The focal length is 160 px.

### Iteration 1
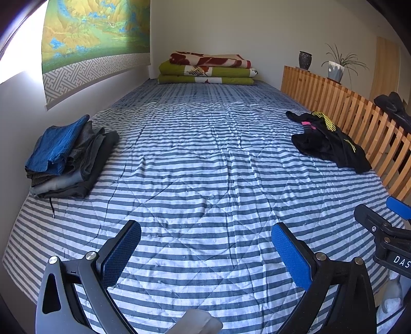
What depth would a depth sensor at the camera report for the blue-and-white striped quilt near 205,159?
16.2 in.
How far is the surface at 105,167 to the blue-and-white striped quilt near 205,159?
11.4 in.
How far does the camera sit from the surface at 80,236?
9.2 in.
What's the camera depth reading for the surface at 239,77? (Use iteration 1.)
47.9 in.

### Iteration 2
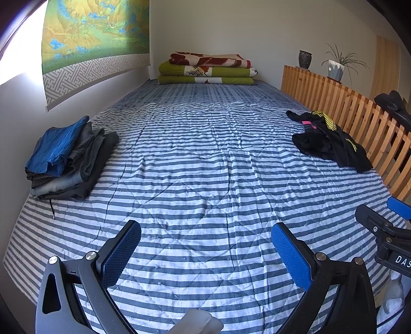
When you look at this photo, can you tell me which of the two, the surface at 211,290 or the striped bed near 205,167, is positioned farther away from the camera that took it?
The striped bed near 205,167.
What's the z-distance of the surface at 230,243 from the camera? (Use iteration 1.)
10.0 in.

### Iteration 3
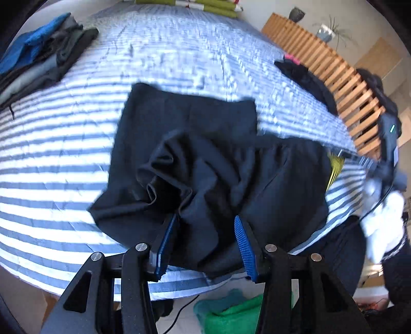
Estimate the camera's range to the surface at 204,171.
5.6 in.
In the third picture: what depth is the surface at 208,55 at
12.2 in.
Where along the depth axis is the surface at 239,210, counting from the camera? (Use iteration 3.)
5.6 in.

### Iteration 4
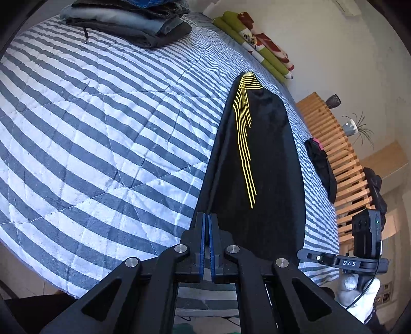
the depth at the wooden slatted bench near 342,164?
30.0 in.
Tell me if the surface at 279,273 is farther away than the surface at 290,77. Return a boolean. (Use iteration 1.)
False
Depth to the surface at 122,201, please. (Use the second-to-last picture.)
5.3 in.

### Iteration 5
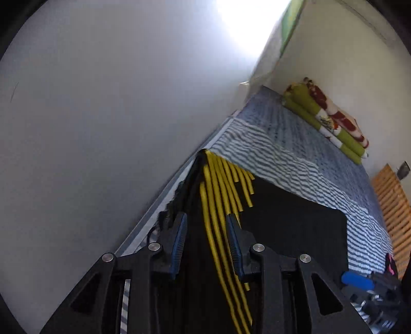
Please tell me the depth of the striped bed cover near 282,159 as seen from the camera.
18.6 in.
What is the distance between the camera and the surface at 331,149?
33.1 in.
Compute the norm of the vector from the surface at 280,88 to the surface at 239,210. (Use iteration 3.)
15.7 in.
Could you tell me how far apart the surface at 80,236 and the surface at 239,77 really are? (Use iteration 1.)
59.7 in.
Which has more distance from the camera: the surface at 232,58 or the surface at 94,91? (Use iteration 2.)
The surface at 232,58.
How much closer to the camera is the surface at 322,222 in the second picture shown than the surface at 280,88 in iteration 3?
3.9 in.
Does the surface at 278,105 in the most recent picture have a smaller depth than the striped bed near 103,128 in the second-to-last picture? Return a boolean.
False
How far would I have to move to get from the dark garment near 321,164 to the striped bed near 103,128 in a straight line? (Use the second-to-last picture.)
29.9 in.
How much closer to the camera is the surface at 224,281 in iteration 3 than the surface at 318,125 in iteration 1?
14.7 in.
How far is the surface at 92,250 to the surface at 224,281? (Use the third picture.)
5.3 in.
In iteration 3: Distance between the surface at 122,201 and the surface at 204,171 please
3.3 in.
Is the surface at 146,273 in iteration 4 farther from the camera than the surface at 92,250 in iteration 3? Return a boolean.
False
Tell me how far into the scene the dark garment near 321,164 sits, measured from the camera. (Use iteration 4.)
22.6 in.
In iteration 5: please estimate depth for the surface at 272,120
27.4 in.
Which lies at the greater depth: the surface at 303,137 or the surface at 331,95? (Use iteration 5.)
The surface at 331,95.
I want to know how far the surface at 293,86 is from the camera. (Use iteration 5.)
41.1 in.
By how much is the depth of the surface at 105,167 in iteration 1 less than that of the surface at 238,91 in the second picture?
25.7 in.
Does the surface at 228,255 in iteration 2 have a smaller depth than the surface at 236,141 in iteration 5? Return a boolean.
True
